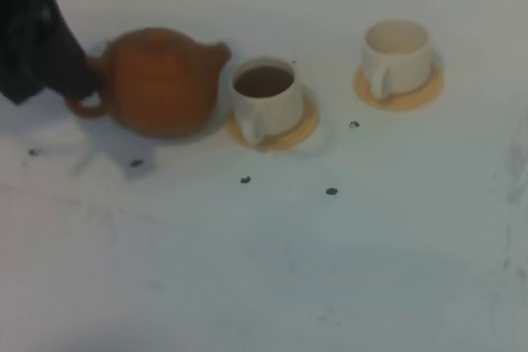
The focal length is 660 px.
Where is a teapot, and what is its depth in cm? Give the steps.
Pixel: (156, 79)
Edge pixels: (144, 134), (170, 30)
Span in the image = √((170 - 144)² + (134 - 30)²) = 107 px
True span ≈ 8.0 cm
Depth = focal length · true span / span in the image = 660 · 8.0 / 107 = 49.3 cm
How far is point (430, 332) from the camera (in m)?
0.40
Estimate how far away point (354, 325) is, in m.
0.41
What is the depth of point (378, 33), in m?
0.54
